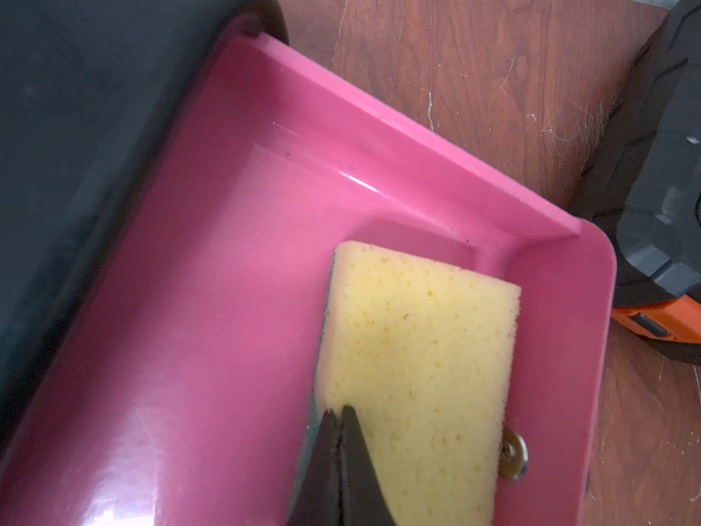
**From the camera's point of view, which is nearer: pixel (x=251, y=326) or pixel (x=676, y=205)?**
pixel (x=251, y=326)

**From the camera's point of view, which is nearer: the yellow sponge near (x=422, y=354) or pixel (x=620, y=133)?**
yellow sponge near (x=422, y=354)

**From the camera's point of view, which is nearer: pixel (x=643, y=448) or pixel (x=370, y=101)?**
pixel (x=370, y=101)

**From the camera's point of view, which is nearer: pixel (x=324, y=265) or pixel (x=371, y=376)?**
pixel (x=371, y=376)

**Determine the distance from pixel (x=324, y=265) to the yellow sponge near (x=422, y=354). I need it in cm. A rough figure will do.**
5

**From pixel (x=643, y=448), how far is pixel (x=371, y=376)? I need it in cm. A rough figure will do.**
28

